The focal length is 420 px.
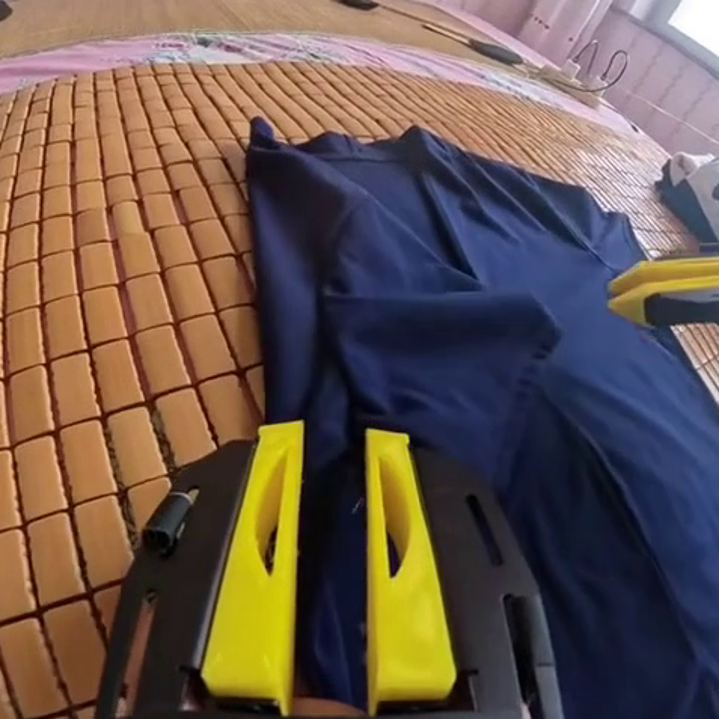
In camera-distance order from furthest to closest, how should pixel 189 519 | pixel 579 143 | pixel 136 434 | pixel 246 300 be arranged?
pixel 579 143 → pixel 246 300 → pixel 136 434 → pixel 189 519

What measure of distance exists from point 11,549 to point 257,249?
190mm

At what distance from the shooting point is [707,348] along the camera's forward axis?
36.4 cm

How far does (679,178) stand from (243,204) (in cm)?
75.5

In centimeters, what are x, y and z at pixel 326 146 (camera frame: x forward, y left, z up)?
(32.4, 2.5, 17.3)

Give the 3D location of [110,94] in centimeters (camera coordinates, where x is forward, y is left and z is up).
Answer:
(33.5, 23.7, 27.2)

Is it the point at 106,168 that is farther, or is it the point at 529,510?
the point at 106,168

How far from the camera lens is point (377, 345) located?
21.7cm

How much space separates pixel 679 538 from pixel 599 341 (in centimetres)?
15.1

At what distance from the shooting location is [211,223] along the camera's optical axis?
0.807ft

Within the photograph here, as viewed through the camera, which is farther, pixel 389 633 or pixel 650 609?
pixel 650 609

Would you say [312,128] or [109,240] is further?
[312,128]

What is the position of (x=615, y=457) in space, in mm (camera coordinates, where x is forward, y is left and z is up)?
(228, -158, -55)

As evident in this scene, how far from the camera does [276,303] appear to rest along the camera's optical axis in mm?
209

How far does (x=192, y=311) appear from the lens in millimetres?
204

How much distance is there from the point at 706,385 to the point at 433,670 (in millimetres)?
404

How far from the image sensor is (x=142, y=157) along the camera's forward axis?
27.5 centimetres

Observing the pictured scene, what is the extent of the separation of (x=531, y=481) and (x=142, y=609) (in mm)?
190

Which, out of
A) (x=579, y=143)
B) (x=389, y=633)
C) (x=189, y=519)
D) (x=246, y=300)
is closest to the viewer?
(x=389, y=633)

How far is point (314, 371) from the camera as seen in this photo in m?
0.201

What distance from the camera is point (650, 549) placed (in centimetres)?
19.6

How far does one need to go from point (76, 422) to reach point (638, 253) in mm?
527

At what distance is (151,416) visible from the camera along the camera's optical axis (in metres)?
0.167
